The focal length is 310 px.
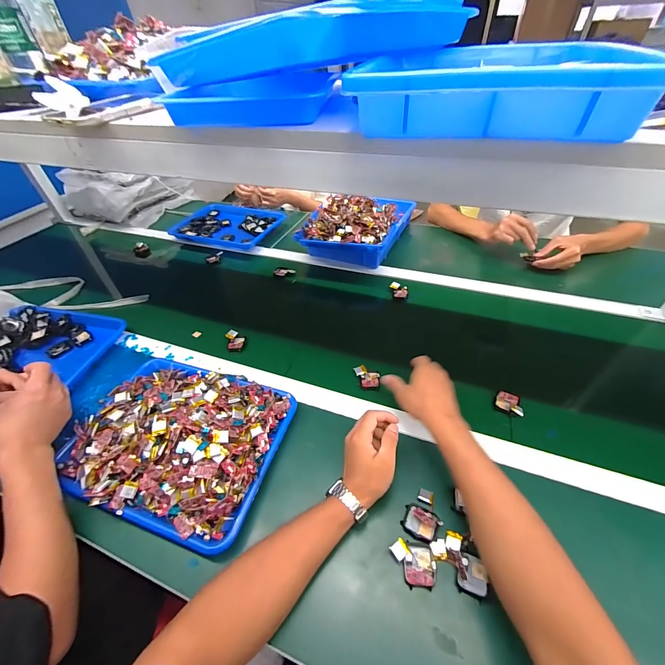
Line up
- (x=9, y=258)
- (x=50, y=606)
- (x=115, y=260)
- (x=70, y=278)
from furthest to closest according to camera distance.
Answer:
(x=115, y=260), (x=9, y=258), (x=70, y=278), (x=50, y=606)

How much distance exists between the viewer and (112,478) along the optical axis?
439mm

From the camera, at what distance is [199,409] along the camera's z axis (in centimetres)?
48.6

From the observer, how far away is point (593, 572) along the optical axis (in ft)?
1.289

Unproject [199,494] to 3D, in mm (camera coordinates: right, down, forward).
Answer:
(-178, 216, 413)

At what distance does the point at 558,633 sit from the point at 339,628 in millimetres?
215

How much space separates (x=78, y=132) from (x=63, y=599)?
0.552 meters

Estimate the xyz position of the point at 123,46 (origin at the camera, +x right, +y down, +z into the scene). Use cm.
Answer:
(-31.0, -42.6, 46.1)

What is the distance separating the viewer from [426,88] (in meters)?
0.217

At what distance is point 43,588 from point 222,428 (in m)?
0.248

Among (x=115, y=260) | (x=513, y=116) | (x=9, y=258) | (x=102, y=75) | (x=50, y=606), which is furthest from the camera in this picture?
(x=115, y=260)

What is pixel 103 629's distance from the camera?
20.95 inches

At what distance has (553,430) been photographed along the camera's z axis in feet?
1.634

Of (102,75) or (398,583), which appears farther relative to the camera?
(102,75)

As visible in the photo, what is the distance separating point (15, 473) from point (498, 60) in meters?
0.778

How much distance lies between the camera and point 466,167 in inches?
10.75

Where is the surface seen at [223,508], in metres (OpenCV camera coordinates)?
(-0.144, 0.233, 0.411)

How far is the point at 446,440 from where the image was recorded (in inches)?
15.59

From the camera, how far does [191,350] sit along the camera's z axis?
0.671 meters

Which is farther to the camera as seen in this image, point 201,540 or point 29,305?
point 29,305

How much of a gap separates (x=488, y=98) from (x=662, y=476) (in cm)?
56.7

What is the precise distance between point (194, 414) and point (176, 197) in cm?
102.3

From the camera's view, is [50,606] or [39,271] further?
[39,271]
